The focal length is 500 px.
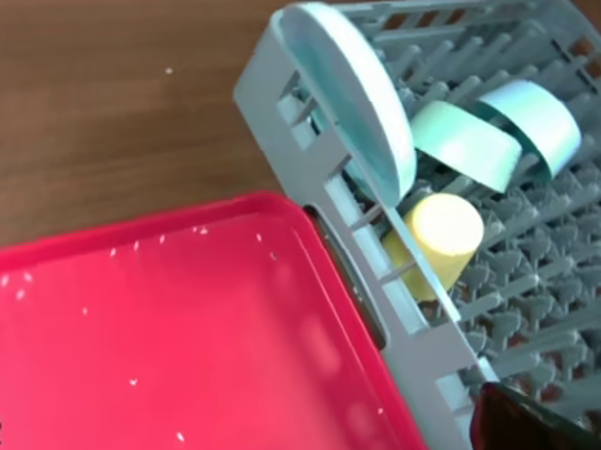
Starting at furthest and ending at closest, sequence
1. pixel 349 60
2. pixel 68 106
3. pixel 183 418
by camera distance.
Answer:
pixel 68 106 > pixel 183 418 > pixel 349 60

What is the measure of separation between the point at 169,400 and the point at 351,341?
16.8 centimetres

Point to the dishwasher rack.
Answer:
[541,261]

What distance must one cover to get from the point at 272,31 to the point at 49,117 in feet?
0.731

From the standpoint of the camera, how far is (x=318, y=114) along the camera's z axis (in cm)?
45.0

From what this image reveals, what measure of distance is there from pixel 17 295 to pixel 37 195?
0.305 feet

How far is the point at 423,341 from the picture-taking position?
1.334ft

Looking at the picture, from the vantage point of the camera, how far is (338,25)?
0.341m

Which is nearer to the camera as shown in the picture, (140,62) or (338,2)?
(140,62)

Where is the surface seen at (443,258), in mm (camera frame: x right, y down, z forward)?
(112, 27, 416)

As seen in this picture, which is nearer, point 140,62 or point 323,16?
point 323,16

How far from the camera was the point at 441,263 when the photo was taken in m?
0.419

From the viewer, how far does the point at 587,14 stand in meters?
0.886

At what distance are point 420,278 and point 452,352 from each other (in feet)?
0.206

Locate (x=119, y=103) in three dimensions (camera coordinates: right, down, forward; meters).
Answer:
(-0.180, -0.121, 0.479)

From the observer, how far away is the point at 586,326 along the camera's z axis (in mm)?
476

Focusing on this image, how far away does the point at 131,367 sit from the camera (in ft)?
1.189

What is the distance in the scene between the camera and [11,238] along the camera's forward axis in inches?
14.71
